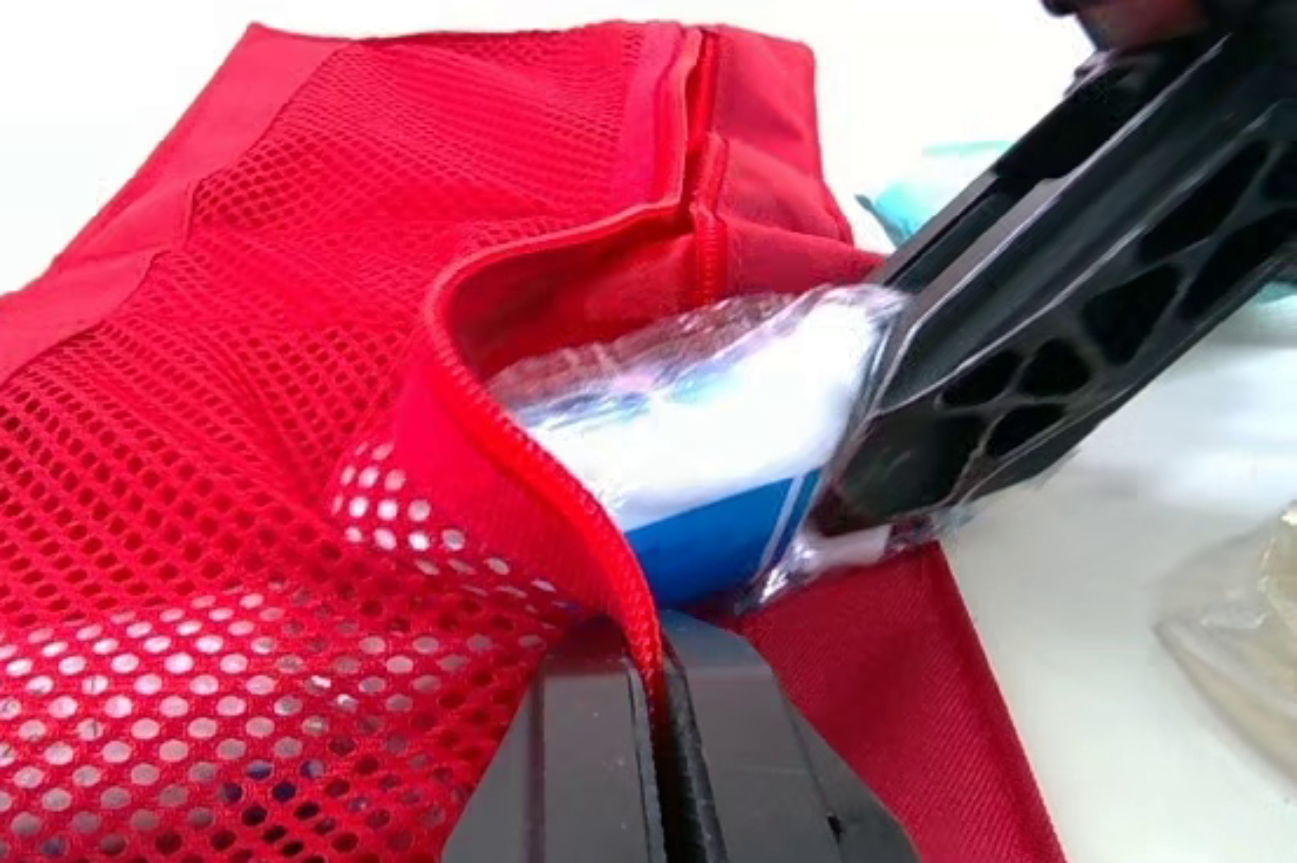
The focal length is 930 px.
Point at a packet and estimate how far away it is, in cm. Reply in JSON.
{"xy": [711, 435], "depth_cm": 10.6}
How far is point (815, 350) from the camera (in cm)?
10.9
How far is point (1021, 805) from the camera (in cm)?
10.3
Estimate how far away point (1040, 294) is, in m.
0.10
